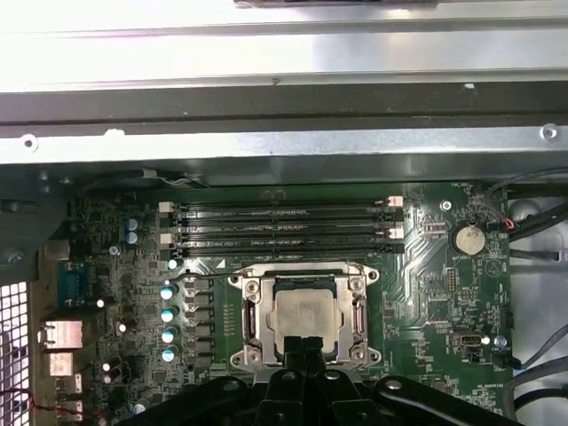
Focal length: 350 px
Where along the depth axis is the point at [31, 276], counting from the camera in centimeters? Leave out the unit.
20.6
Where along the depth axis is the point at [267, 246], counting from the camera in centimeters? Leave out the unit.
24.0
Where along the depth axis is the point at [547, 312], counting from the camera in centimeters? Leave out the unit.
25.5
